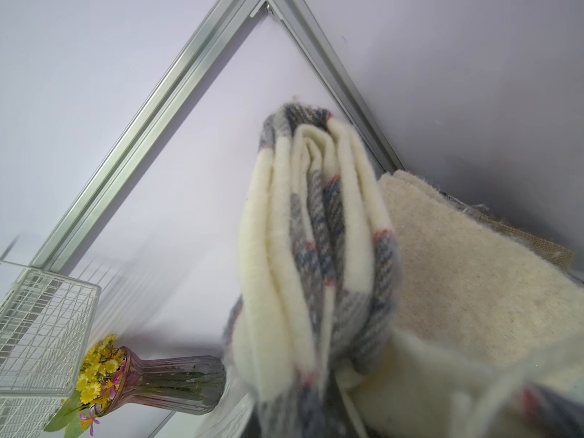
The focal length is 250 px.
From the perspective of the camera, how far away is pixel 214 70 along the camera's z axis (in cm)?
32.0

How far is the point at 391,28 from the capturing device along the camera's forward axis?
22.3 cm

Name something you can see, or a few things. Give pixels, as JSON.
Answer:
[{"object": "scarf", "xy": [311, 246]}]

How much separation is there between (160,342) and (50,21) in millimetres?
510

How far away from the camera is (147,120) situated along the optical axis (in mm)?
300

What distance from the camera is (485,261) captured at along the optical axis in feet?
0.753

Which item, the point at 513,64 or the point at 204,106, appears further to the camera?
the point at 204,106

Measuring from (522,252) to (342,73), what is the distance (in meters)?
0.292

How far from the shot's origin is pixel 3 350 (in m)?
0.362

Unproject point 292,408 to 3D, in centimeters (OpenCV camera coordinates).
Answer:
(0.0, 4.0, 5.6)

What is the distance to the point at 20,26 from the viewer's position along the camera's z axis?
0.781 feet

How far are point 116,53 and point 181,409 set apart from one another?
58.3 centimetres

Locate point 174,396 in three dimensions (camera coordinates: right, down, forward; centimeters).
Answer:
(-23.1, 32.4, 48.9)

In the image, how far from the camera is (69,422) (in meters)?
0.385

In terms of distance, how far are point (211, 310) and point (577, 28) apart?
594 mm

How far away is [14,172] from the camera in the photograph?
28.9 centimetres

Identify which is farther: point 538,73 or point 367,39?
point 367,39

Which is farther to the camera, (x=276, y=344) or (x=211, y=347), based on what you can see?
(x=211, y=347)
